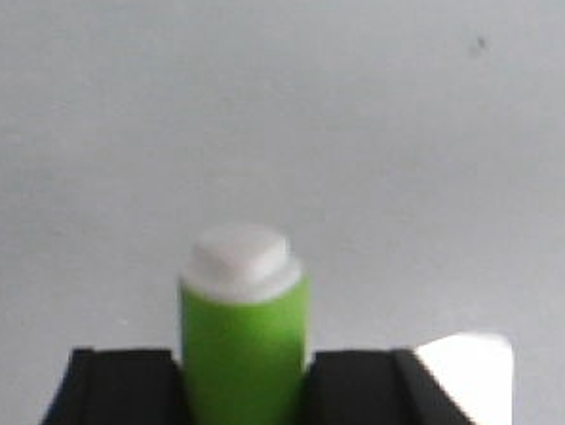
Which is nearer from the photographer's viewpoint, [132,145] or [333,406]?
[333,406]

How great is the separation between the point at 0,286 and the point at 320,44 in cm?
7.7

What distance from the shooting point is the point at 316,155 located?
0.179 meters

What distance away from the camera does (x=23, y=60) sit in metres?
0.173

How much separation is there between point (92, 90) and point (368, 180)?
55mm

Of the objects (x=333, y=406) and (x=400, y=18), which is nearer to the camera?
(x=333, y=406)

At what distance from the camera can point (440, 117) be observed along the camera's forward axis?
0.587 ft

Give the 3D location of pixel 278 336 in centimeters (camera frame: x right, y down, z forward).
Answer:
(0.0, 1.4, 10.7)

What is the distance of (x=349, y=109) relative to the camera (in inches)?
7.00

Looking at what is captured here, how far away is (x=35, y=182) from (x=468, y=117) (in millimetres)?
83

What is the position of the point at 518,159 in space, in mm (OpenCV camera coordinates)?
(45, -10, 181)

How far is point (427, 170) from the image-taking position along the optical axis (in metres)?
0.180

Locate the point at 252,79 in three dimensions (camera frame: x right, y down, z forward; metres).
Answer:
(-0.006, -0.025, 0.176)

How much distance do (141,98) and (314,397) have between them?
0.086 metres

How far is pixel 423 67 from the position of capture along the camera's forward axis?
6.98 inches

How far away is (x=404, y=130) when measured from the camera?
17.9 cm

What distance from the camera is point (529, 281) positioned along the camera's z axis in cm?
18.5

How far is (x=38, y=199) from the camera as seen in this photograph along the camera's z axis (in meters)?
0.177
